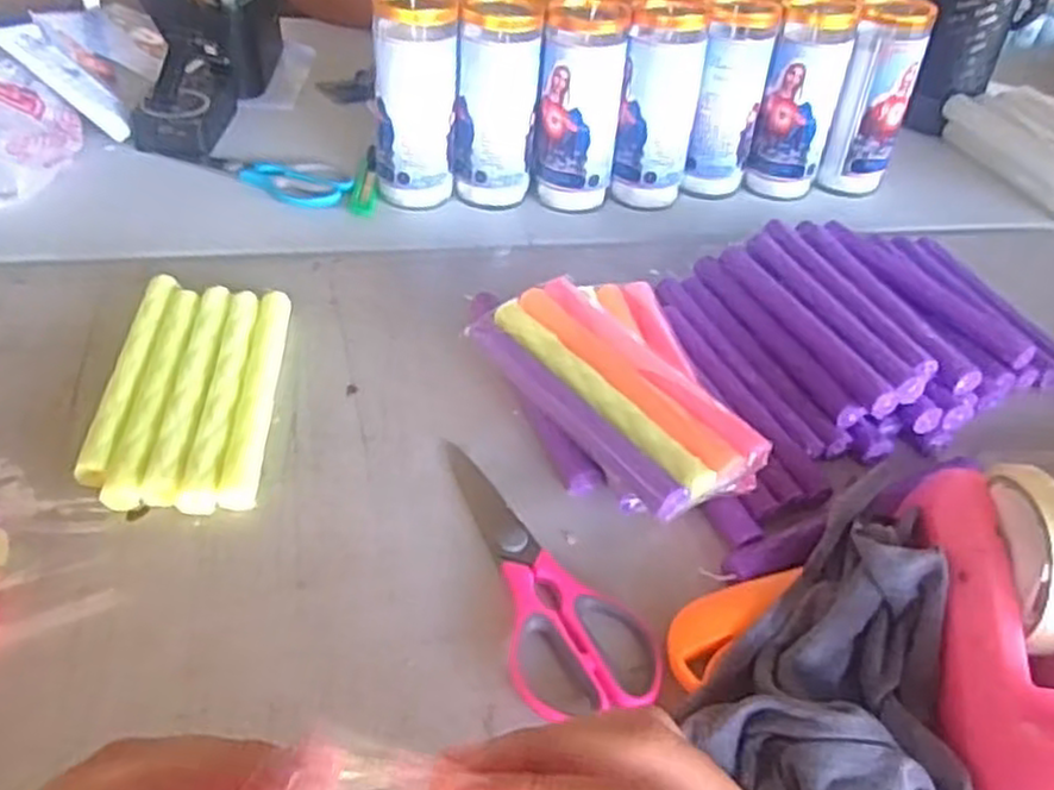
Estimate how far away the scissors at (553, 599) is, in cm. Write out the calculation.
Opposite edges: (444, 451), (663, 665)
Real span across the view ≈ 17.7 cm
Span in pixels = sqrt((663 - 444)^2 + (665 - 451)^2) = 306 px
Focal length ≈ 860 px
Distance = focal length * real span / span in pixels = 860 * 17.7 / 306 = 49.7 cm
